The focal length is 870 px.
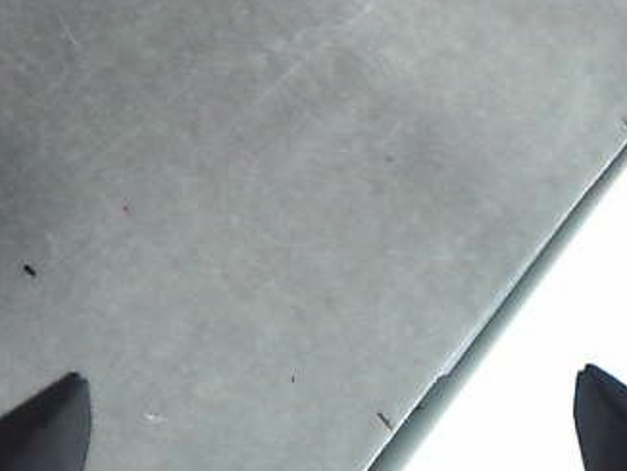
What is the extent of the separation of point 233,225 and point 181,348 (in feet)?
0.180

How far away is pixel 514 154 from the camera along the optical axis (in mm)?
432

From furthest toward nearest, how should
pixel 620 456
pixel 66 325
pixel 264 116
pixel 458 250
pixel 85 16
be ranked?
pixel 458 250, pixel 264 116, pixel 85 16, pixel 66 325, pixel 620 456

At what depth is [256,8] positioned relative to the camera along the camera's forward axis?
1.277 ft

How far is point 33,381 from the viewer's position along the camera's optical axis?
32.4 cm

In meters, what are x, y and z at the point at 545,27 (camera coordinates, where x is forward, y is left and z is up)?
(0.457, -0.124, 0.111)

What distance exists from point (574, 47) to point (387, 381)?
8.42 inches

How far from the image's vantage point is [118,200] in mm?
348

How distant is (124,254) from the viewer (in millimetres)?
346

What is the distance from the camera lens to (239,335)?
35.9 centimetres

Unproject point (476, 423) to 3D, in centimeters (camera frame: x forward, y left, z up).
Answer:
(38.9, -7.2, -8.3)

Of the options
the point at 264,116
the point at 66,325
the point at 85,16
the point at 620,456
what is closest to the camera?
the point at 620,456

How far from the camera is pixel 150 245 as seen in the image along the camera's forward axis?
350mm

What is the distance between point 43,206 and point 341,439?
0.152 m

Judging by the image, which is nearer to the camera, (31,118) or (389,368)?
(31,118)

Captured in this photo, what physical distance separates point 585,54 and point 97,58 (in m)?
0.261

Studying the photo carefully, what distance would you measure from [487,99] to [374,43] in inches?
2.60

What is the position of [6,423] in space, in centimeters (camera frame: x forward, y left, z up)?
(10.7, 3.6, -2.2)

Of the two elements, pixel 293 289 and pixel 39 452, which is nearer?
pixel 39 452

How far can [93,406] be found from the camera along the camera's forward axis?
0.331 meters

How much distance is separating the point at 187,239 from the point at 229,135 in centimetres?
4.9

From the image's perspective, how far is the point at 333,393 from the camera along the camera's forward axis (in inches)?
14.57
